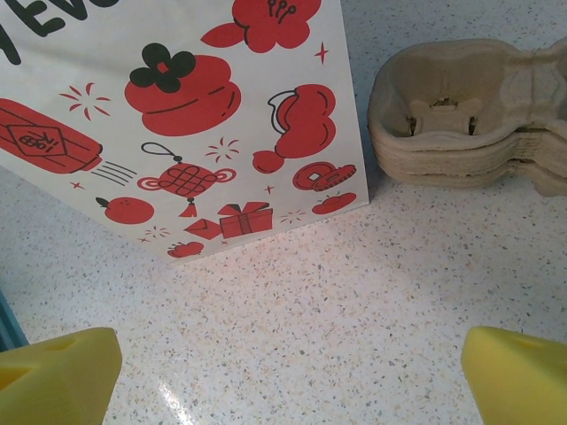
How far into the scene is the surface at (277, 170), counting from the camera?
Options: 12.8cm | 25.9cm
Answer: 25.9cm
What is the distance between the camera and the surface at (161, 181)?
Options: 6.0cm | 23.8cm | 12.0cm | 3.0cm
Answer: 23.8cm
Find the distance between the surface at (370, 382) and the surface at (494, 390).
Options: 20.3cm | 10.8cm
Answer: 20.3cm
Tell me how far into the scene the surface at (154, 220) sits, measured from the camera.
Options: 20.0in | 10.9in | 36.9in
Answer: 10.9in
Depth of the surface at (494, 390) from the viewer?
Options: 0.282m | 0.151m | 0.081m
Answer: 0.081m
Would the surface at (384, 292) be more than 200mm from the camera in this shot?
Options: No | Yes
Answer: Yes
